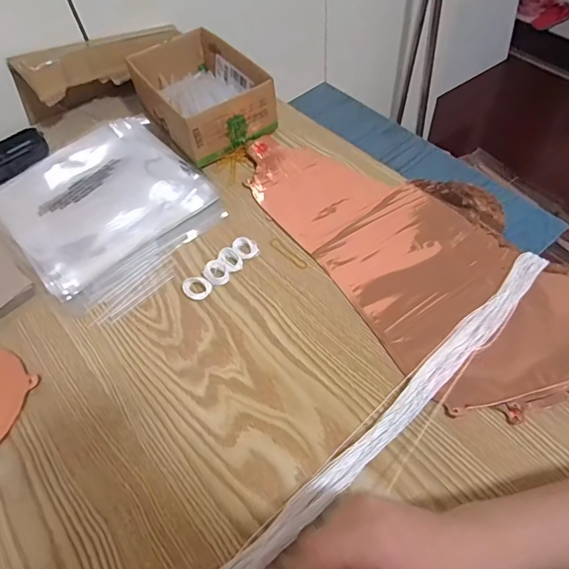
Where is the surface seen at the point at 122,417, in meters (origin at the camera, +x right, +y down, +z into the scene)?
(-0.143, 0.118, 0.393)

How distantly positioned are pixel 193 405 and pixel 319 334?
13.2 centimetres

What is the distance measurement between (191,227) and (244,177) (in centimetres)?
9.6

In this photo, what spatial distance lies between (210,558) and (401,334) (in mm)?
245

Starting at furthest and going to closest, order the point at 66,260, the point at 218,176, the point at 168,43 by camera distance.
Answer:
the point at 168,43 → the point at 218,176 → the point at 66,260

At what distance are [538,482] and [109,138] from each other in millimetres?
607

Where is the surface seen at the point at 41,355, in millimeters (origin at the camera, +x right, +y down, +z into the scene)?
(-236, 69, 432)

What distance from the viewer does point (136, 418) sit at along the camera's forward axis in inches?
15.43

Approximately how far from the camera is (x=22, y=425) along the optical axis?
15.58 inches

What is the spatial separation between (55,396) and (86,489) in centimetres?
9.3

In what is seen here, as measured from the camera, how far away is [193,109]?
1.977 feet

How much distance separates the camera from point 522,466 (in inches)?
13.70

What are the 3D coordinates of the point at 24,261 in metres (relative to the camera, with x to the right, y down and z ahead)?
(-0.284, -0.025, 0.487)

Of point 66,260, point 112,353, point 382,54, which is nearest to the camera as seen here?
point 112,353

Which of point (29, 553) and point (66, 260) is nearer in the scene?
point (29, 553)

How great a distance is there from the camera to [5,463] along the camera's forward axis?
377 mm

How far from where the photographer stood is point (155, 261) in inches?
19.16

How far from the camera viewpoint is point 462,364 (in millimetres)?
391

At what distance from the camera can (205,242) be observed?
49.9cm

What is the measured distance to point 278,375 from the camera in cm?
40.4

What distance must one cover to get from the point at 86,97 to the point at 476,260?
59.9cm

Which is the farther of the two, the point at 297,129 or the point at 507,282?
the point at 297,129

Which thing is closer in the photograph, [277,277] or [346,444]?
[346,444]
